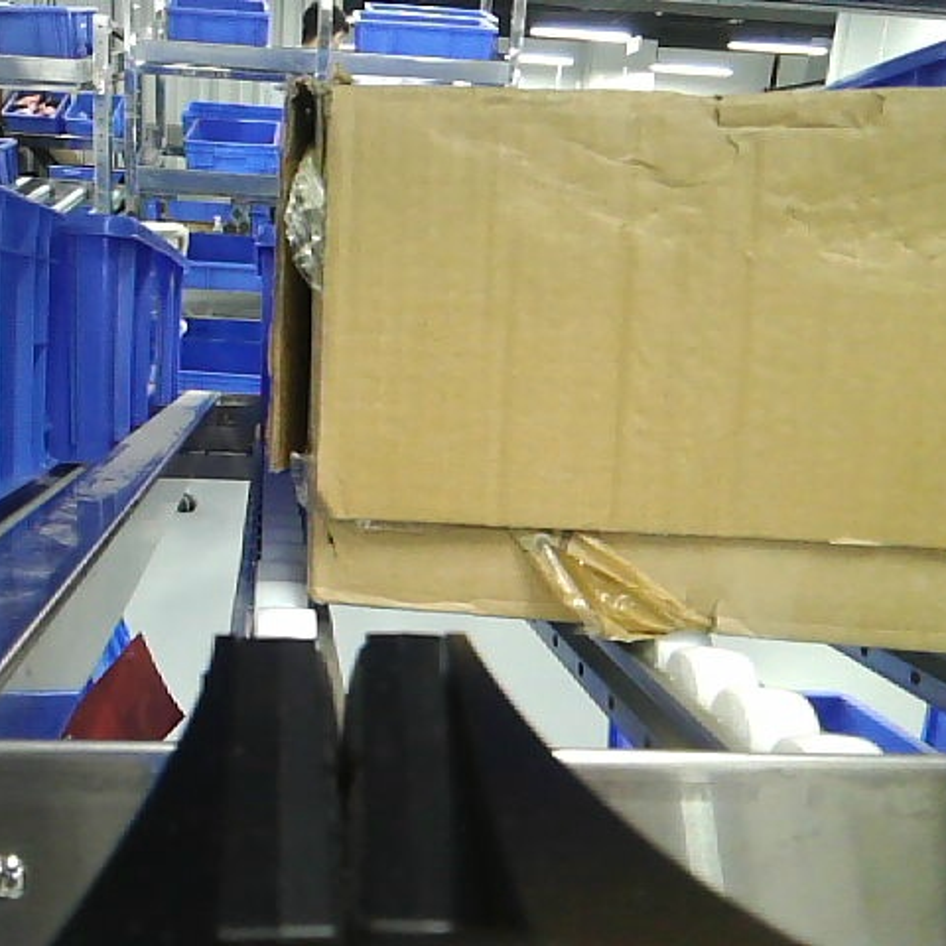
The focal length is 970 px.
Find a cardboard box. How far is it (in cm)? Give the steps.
Pixel: (661, 324)
Edges: (619, 550), (623, 93)
Apparent size = sqrt((623 - 619)**2 + (550 - 93)**2) = 457 px
True size ~ 15.8 cm
Distance = focal length * true size / apparent size = 970 * 15.8 / 457 = 33.5 cm
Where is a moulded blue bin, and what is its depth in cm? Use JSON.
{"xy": [941, 64], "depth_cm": 37.9}
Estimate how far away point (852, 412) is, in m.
0.336
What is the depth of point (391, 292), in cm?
34.0
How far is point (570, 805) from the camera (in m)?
0.080
